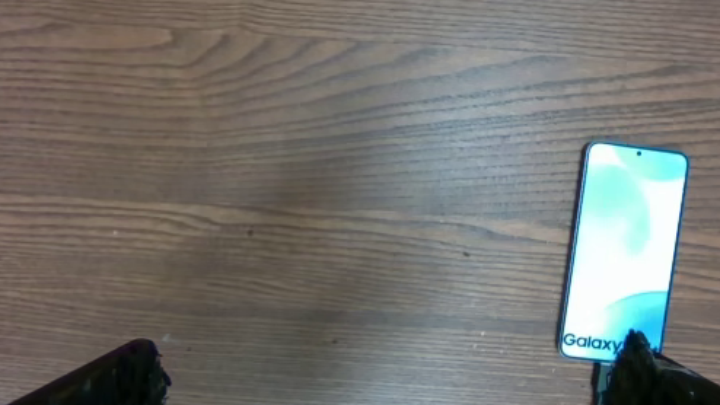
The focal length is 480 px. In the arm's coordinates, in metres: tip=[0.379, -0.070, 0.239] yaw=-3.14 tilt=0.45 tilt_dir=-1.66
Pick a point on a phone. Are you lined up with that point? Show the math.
Phone: at (634, 177)
Spot straight below the gripper: (377, 243)
Error right in the picture ≈ 0.184 m
Error up in the picture ≈ 0.051 m
Picture right, in the arm's axes = (cos(yaw), sin(yaw)) = (cos(-3.14), sin(-3.14)) = (-1.000, -0.002)
Picture up, in the arm's axes = (-sin(yaw), cos(yaw)) = (0.002, -1.000)
Move = error right × picture right + error up × picture up = 0.184 × (-1.000, -0.002) + 0.051 × (0.002, -1.000) = (-0.184, -0.051) m
New position = tip + move = (0.379, -0.070) + (-0.184, -0.051) = (0.195, -0.121) m
Length of the move = √((-0.184)² + (-0.051)²) = 0.191 m
Lined up (within 0.02 m)? 0.191 ≥ 0.02, so no
